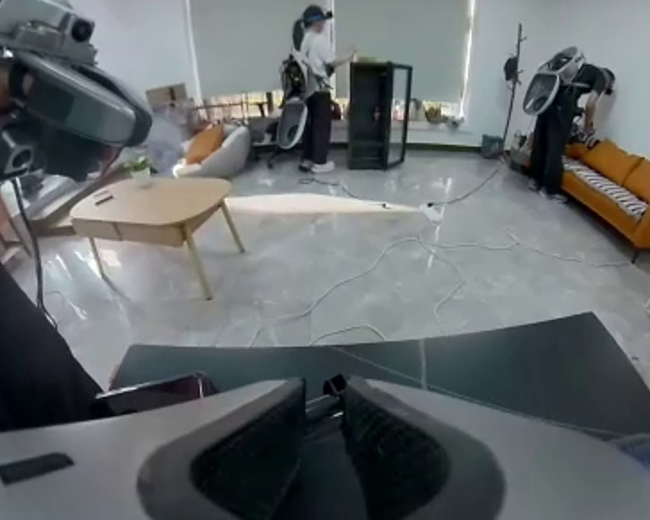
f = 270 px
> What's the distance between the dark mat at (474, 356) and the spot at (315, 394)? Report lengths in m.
0.14 metres
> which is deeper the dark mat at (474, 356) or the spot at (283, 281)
the spot at (283, 281)
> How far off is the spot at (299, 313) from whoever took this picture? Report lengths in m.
1.21 metres
